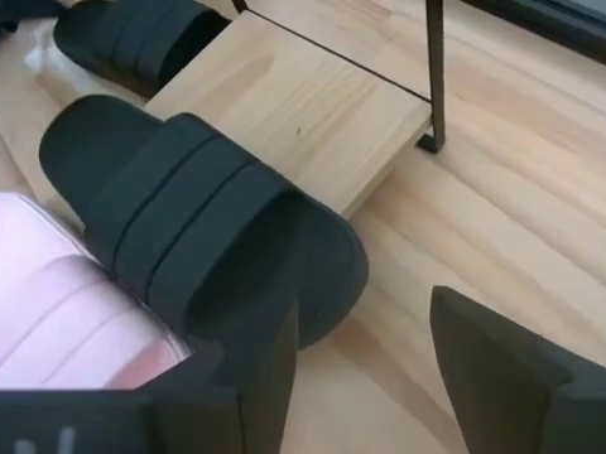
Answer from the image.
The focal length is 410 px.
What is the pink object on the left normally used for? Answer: Wearing on the foot
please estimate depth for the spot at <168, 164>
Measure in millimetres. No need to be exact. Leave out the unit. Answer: 207
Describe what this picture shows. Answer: A gripper's dark jaws are near black and pink slide sandals beside a low wooden board with a thin black metal frame, on a light wood surface.
